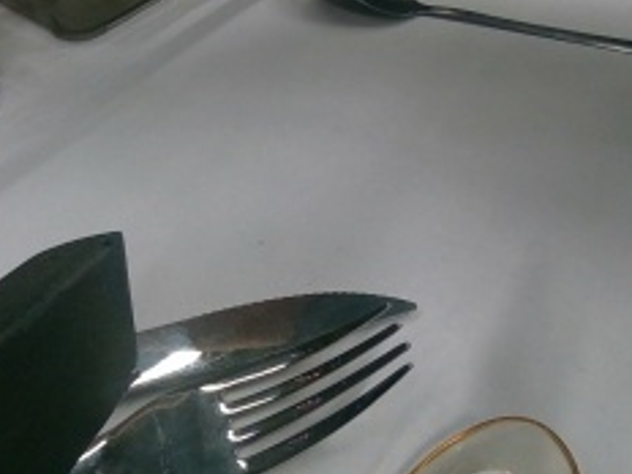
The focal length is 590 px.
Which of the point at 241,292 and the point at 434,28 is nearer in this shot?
the point at 241,292

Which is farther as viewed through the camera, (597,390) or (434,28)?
(434,28)

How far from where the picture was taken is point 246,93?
202 millimetres

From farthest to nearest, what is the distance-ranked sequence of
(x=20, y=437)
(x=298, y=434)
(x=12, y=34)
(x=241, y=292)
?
(x=12, y=34)
(x=241, y=292)
(x=298, y=434)
(x=20, y=437)

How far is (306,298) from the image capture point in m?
0.152

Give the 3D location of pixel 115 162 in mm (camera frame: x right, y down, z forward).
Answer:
(-59, -22, 180)

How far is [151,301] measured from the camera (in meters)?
0.152

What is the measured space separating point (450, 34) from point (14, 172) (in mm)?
164

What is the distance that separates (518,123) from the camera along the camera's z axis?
0.660 feet

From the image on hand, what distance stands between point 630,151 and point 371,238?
102 mm

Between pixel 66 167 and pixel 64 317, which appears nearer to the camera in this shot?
pixel 64 317

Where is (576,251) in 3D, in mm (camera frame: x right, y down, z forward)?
(77, 4, 168)

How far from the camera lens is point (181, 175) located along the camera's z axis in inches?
7.02

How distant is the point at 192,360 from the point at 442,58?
14.8 centimetres

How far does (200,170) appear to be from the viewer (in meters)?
0.180

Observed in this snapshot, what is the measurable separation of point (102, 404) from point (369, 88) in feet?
0.497

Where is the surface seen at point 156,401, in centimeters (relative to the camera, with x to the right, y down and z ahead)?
(-3.4, 3.6, 13.3)

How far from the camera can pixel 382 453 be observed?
0.131 meters

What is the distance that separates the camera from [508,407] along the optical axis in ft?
0.455

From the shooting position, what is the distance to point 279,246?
0.538 feet

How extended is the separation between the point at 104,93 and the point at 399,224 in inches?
4.18

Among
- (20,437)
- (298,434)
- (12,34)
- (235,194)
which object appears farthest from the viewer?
(12,34)

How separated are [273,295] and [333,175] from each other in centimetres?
4.6
